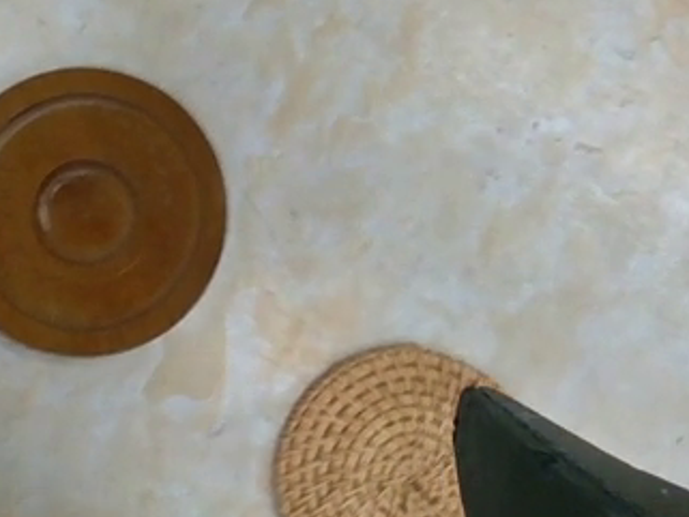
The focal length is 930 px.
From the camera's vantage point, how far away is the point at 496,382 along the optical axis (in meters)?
0.361

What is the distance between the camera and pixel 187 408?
0.346m

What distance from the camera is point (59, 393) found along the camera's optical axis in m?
0.340

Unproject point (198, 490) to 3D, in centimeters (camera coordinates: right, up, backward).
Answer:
(-5.6, -8.8, -34.4)

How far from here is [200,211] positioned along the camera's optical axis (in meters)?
0.345

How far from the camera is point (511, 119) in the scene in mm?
371

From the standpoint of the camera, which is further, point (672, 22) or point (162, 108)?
point (672, 22)

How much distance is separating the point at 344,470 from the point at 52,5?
0.693ft

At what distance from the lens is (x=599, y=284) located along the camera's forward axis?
370 mm

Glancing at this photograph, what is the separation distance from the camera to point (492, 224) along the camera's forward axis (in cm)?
36.6

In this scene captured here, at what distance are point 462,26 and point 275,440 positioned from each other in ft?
0.570

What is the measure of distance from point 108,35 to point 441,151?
0.445 ft

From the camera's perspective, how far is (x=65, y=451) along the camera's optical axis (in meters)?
0.339

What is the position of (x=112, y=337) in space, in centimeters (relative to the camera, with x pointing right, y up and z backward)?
(-8.7, -3.0, -33.6)

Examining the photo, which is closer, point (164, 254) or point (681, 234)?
point (164, 254)

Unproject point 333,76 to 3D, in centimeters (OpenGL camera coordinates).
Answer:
(-0.6, 7.0, -36.3)

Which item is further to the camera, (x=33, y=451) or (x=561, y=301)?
(x=561, y=301)

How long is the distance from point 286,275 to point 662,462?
15.6cm

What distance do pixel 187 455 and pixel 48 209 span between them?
0.108 m

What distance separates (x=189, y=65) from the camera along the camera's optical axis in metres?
0.357
